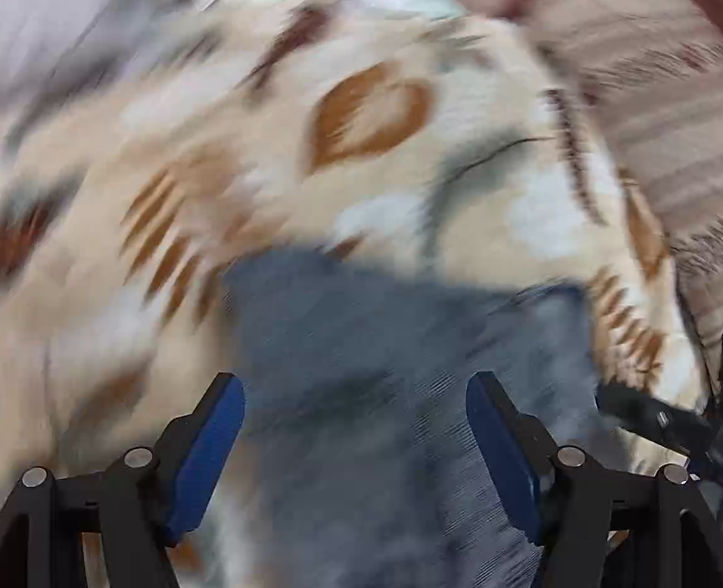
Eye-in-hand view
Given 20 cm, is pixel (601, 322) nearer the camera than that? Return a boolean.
False
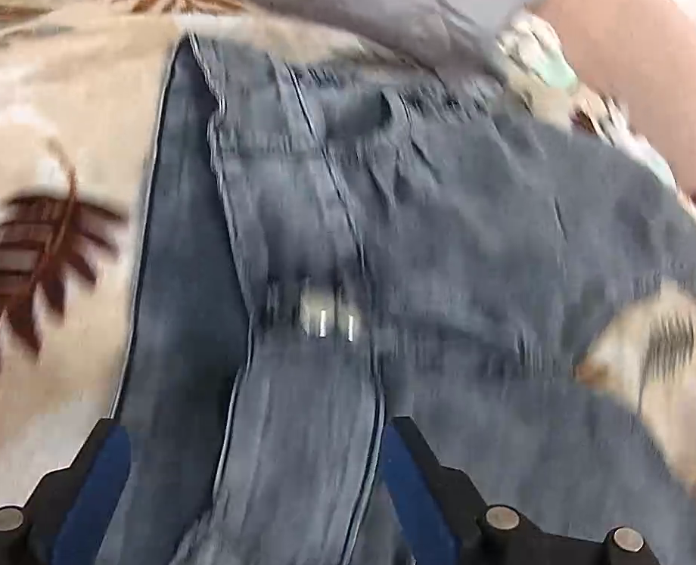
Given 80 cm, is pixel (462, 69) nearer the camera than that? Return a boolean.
True
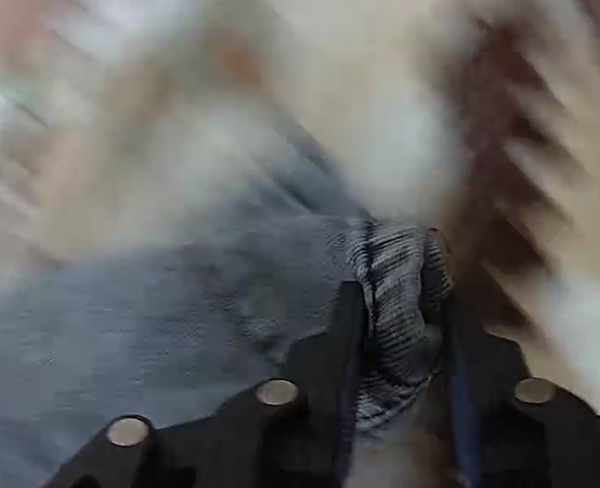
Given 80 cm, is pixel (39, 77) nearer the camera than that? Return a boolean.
True
